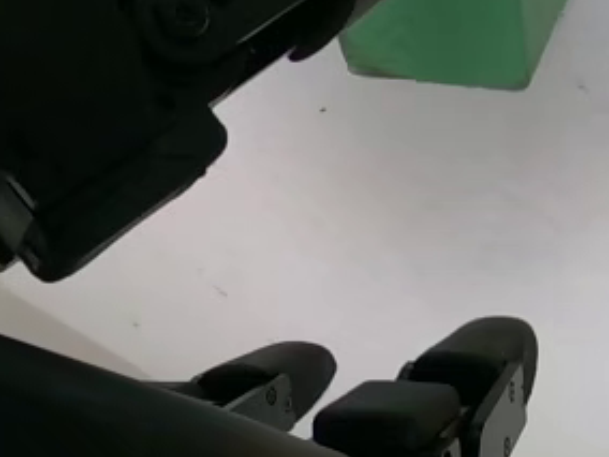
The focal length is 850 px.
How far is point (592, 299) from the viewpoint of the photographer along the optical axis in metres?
0.34

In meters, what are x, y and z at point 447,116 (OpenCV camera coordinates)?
(0.049, -0.038, 0.292)

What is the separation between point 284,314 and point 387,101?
210 millimetres

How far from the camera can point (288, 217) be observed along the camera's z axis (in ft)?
1.30

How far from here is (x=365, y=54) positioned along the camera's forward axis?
0.20 meters

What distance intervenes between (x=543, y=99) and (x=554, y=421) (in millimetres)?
223

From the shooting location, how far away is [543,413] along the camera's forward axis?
1.403ft

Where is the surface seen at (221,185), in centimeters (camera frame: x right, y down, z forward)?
(-3.9, -2.0, 40.0)

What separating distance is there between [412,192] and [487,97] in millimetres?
67

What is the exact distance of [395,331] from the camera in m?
0.43

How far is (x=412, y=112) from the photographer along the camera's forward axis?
0.977ft

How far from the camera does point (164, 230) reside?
468mm

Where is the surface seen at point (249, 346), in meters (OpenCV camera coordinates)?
(-0.035, 0.076, 0.543)

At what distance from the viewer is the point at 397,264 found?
38.3 cm

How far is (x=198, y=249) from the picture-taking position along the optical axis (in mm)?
466

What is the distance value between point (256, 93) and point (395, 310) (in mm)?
141
